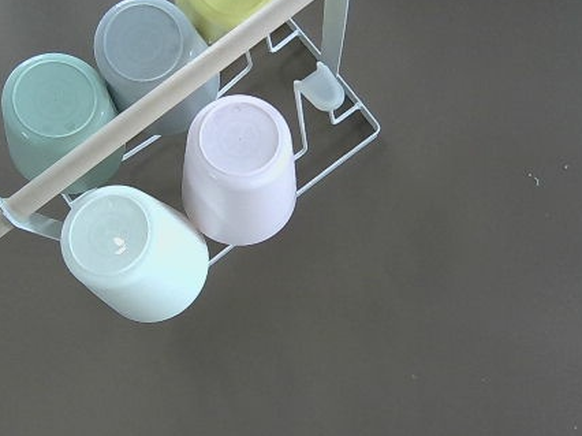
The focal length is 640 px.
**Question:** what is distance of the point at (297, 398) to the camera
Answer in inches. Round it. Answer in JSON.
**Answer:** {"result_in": 19}

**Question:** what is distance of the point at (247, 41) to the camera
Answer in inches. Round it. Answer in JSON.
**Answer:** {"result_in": 13}

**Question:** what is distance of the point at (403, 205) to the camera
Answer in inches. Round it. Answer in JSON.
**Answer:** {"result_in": 20}

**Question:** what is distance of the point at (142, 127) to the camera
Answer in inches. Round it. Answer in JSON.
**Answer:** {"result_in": 13}

